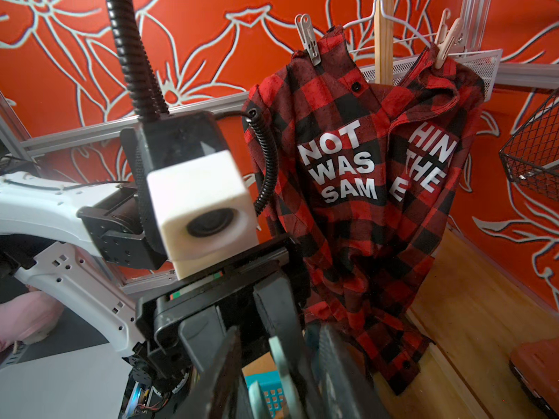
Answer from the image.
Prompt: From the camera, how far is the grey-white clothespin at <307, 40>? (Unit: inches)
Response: around 11.7 inches

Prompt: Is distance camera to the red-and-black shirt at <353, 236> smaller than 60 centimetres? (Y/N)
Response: Y

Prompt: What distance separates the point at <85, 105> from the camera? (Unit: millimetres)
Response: around 515 millimetres

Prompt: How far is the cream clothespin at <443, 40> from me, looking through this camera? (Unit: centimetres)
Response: around 33.4 centimetres

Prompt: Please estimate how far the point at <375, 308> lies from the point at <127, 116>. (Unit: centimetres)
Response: around 66.1 centimetres

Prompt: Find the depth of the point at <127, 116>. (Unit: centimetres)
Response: around 53.5 centimetres

